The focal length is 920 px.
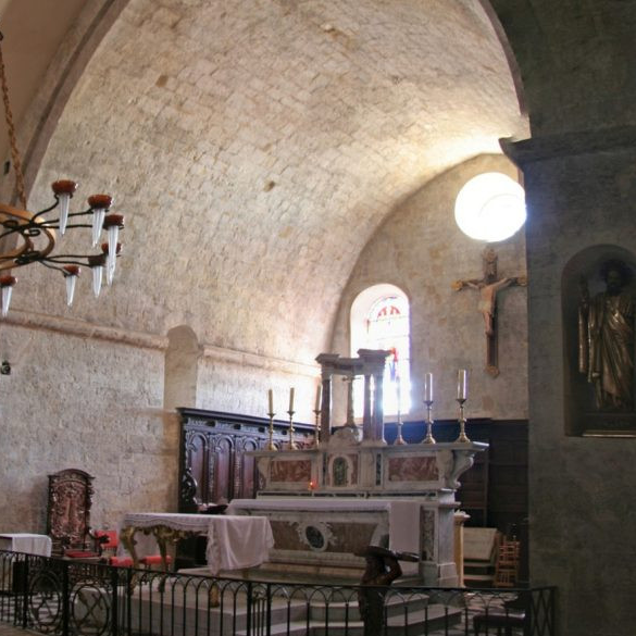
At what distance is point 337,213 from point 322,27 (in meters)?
4.60

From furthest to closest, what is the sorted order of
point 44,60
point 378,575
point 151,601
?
point 44,60 → point 151,601 → point 378,575

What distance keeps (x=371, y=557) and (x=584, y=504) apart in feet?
5.01

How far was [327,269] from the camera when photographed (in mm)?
17513

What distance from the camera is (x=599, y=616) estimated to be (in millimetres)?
6316

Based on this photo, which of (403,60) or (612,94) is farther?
(403,60)

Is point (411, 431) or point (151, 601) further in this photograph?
point (411, 431)

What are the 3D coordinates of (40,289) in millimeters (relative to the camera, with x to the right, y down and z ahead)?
(-3999, -407, 13203)

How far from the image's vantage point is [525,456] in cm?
1475

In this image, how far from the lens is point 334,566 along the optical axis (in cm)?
1003

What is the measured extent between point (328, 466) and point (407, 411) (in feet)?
17.7

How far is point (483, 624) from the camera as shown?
23.3 feet

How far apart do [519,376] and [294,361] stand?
4157 millimetres

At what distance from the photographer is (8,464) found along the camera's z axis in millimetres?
12620

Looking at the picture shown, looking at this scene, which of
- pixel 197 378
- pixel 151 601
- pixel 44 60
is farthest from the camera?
pixel 197 378

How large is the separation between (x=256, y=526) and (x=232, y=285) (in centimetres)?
716

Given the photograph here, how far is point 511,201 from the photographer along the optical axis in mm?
16606

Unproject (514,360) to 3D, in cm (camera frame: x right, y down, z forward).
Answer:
(330, 71, 1568)

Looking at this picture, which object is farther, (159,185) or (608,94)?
(159,185)

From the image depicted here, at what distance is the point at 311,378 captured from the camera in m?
17.6

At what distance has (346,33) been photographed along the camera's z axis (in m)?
12.8

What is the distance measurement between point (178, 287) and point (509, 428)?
5.86 meters

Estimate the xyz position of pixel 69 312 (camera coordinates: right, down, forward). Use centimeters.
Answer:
(-365, -8, 1343)
